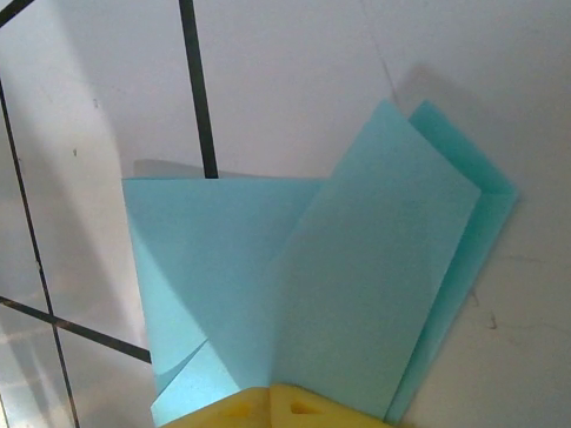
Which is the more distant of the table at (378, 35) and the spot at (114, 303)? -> The spot at (114, 303).
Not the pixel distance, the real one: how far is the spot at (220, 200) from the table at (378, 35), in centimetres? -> 4.2 cm.
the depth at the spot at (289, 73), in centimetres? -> 7.5 cm.
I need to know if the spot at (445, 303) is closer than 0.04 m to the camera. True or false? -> False.
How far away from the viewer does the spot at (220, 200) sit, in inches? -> 3.6 in.
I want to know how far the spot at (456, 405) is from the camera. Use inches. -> 2.6 in.
